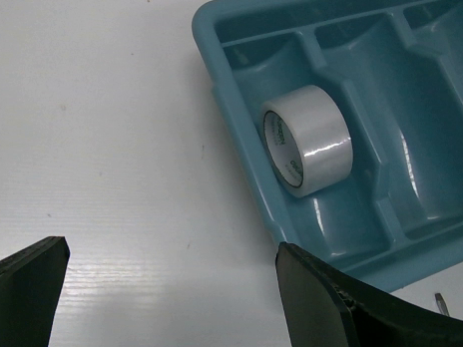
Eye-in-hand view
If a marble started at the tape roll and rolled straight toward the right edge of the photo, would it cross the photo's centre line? no
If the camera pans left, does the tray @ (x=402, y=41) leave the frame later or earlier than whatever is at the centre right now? earlier
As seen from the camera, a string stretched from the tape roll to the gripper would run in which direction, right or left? left
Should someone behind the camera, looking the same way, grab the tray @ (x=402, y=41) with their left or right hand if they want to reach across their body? left
